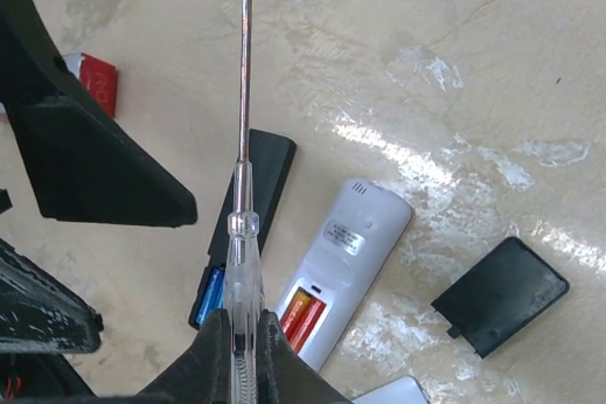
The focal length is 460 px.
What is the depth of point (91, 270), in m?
0.417
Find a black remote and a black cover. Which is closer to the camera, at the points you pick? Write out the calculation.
Black remote: at (271, 165), depth ≈ 30.7 cm
Black cover: at (500, 294), depth ≈ 23.7 cm
Depths: 23.7 < 30.7
Closer to the camera: black cover
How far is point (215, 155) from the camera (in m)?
0.348
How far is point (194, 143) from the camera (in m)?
0.360
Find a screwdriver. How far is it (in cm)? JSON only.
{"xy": [241, 241], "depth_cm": 13.9}
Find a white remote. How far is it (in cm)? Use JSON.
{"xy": [346, 251], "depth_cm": 26.6}
